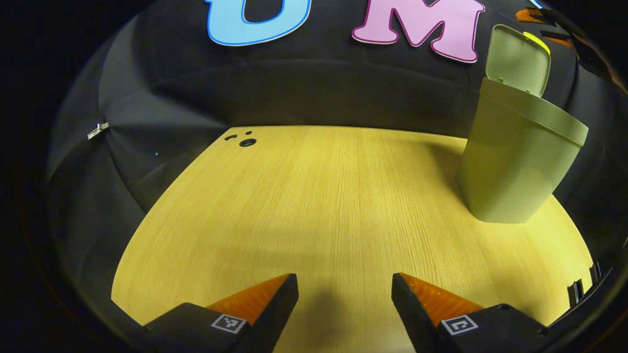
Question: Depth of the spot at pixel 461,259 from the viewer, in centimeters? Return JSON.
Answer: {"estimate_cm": 23.1}

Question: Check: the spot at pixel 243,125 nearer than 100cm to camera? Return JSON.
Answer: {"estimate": true}

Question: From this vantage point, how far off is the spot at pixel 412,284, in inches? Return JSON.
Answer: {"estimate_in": 4.3}

